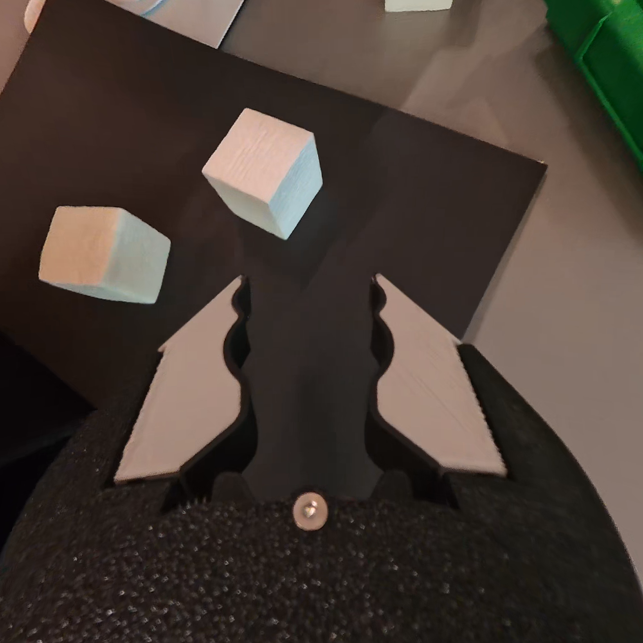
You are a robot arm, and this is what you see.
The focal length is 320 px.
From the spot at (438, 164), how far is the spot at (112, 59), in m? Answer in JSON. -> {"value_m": 0.292}
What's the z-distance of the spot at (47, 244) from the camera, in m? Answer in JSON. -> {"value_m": 0.185}
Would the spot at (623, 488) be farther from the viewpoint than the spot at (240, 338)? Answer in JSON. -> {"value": true}
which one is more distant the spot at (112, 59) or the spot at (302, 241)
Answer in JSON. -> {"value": "spot at (112, 59)"}
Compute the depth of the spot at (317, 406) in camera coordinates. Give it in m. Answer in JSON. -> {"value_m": 0.200}
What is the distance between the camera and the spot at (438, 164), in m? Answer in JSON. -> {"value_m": 0.216}
